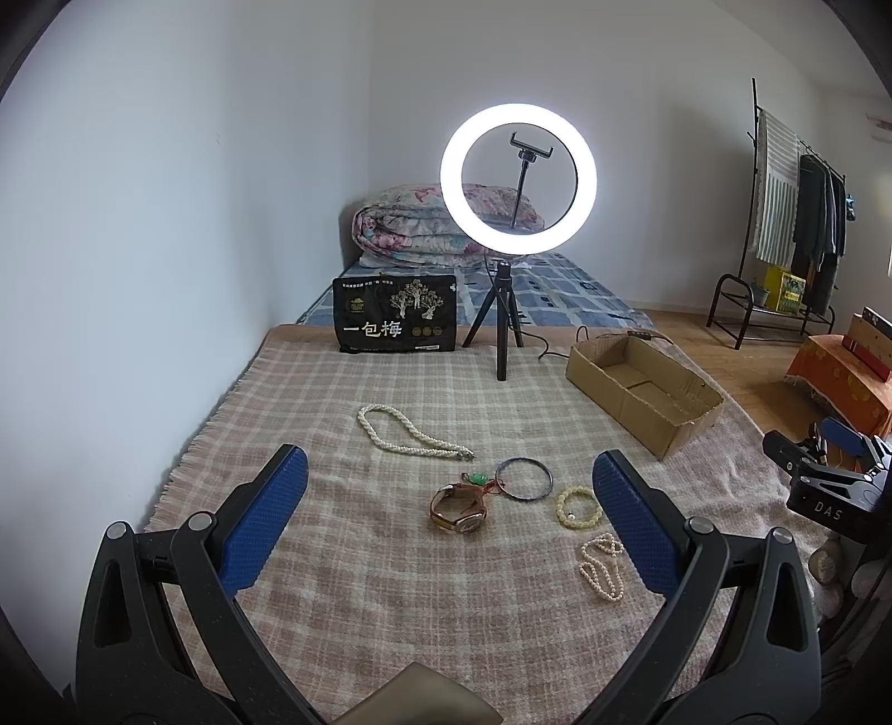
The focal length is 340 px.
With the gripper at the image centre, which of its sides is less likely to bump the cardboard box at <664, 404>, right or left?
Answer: left
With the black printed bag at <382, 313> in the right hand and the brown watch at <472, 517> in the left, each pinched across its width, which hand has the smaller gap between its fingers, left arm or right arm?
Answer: left arm
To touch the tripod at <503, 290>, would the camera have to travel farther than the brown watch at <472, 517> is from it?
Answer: yes
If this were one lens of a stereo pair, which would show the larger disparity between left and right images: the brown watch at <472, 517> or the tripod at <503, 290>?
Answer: the brown watch
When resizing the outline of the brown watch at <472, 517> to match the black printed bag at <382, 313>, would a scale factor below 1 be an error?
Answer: yes
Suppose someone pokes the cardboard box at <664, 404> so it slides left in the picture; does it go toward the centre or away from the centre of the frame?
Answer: toward the centre
